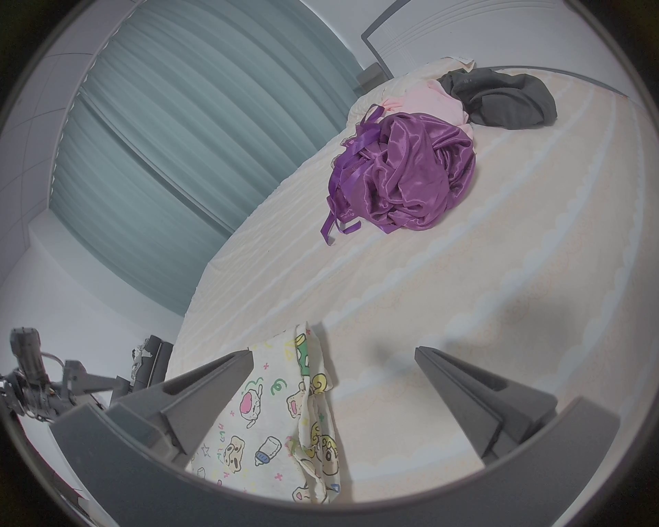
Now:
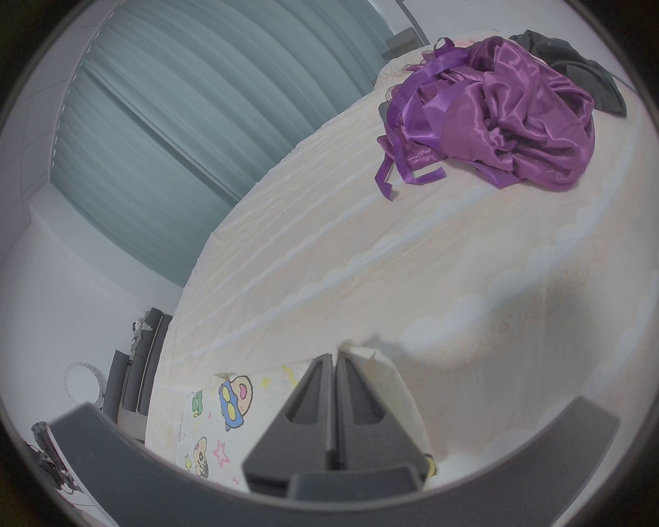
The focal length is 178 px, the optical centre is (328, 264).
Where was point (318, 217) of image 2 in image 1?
[291, 255]
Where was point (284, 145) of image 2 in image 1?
[271, 180]
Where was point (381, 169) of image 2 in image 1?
[326, 223]
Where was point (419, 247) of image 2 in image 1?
[336, 274]
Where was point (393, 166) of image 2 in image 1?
[335, 219]
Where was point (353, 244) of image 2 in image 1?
[307, 274]
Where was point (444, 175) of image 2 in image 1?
[360, 226]
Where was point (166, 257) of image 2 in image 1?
[164, 286]
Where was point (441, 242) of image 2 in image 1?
[347, 271]
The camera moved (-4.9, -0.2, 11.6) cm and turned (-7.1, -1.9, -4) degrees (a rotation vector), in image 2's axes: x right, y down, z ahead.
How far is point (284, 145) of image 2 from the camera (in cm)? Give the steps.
In image 1: (271, 180)
Lens distortion: too large to triangulate
Estimated depth: about 110.7 cm
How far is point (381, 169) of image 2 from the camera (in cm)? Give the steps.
In image 1: (326, 223)
Lens distortion: too large to triangulate
Estimated depth: about 18.1 cm
